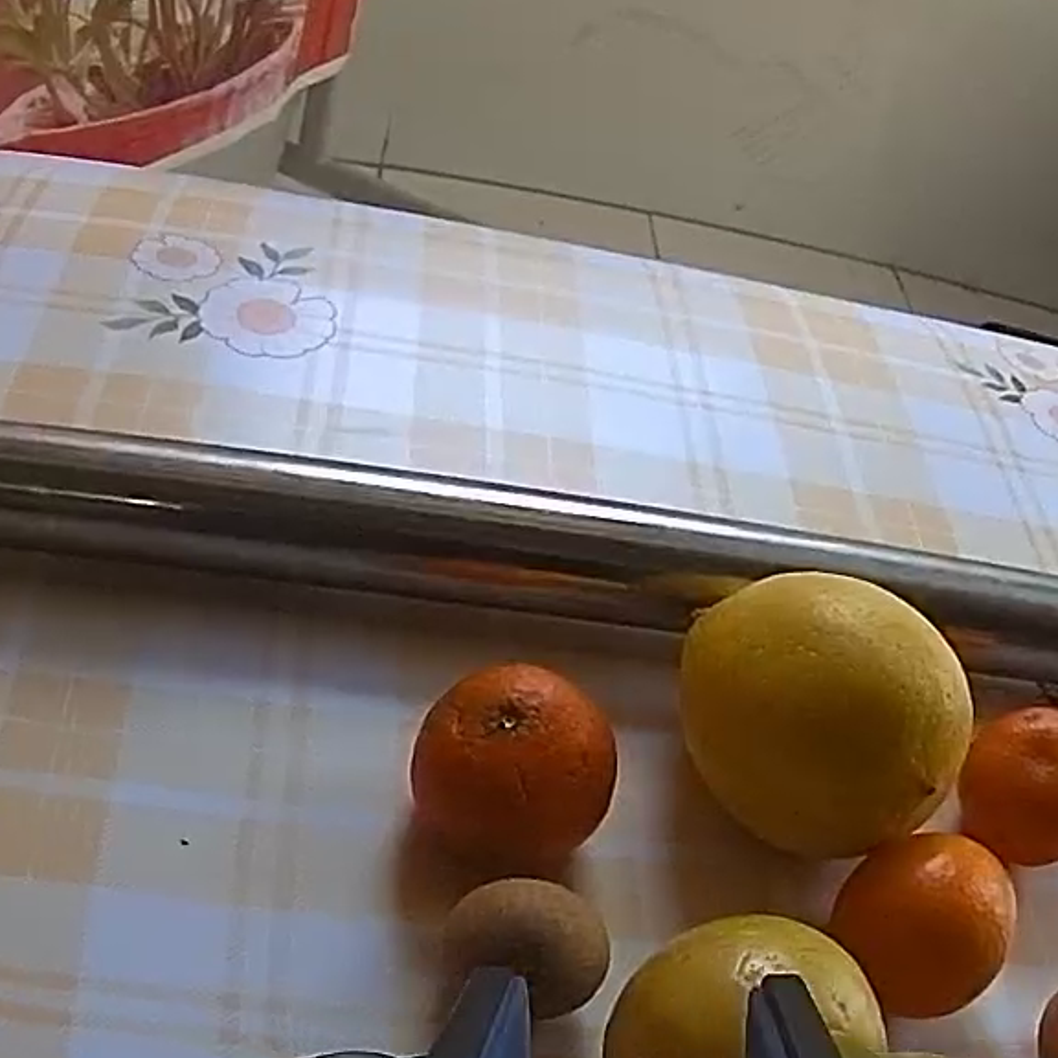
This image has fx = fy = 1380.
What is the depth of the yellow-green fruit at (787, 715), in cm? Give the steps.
Physical size ≈ 5.8 cm
Endpoints: (682, 715), (972, 715)
Size in pixels = 972 - 682 = 290 px
Distance from the camera = focal length · physical size / size in pixels = 1380 · 5.8 / 290 = 27.6 cm
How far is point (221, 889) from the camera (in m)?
0.246
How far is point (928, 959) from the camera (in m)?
0.253
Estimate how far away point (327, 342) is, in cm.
36.6
